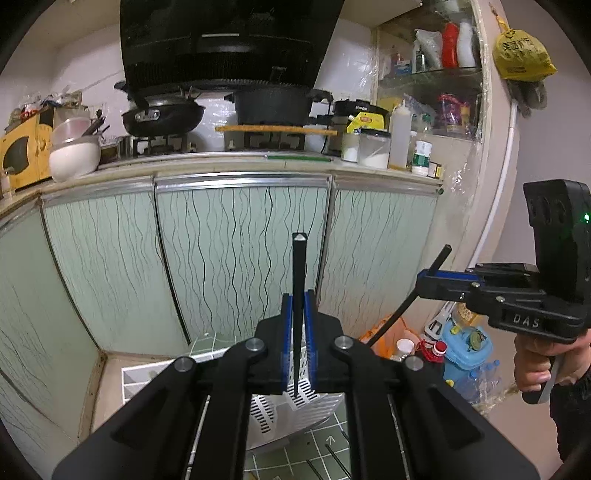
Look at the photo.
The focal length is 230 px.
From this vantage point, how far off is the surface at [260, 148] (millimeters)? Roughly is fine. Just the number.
773
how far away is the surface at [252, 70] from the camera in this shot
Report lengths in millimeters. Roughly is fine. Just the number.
757
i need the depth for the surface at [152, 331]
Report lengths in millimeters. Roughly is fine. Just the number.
638
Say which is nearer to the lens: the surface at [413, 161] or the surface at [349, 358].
surface at [349, 358]
